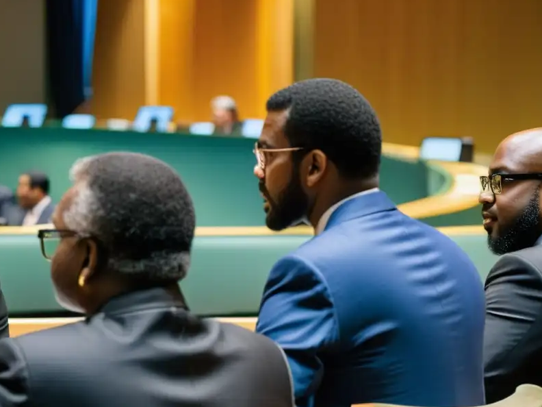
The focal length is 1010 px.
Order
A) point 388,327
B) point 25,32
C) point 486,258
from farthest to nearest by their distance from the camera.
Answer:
point 25,32 → point 486,258 → point 388,327

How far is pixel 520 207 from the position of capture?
2.35 metres

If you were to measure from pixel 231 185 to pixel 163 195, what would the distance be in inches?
291

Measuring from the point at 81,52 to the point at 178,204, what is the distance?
47.8 feet

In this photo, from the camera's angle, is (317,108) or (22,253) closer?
(317,108)

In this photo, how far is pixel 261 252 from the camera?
353 cm

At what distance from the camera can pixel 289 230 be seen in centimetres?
375

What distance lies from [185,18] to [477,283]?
13.9 m

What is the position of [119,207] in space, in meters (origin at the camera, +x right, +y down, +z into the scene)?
(-0.20, 0.01, 1.35)

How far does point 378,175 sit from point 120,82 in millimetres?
14528

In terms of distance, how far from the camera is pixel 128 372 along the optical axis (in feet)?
4.20

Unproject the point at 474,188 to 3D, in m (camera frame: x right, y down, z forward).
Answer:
(1.03, -0.07, 5.15)

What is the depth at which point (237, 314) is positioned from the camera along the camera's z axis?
3511 millimetres

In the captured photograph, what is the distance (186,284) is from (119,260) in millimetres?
2113

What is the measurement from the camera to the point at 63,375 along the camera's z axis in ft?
4.08

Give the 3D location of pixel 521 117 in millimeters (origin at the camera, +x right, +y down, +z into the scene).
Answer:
(3038, -1043, 12376)

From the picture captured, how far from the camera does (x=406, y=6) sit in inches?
481

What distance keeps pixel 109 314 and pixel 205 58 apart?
14.8 m

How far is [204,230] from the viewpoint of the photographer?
3760mm

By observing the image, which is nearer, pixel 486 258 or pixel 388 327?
pixel 388 327

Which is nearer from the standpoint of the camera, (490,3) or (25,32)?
(490,3)

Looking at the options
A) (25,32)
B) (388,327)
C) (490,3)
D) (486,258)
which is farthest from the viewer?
(25,32)

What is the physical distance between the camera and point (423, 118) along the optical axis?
12402 mm
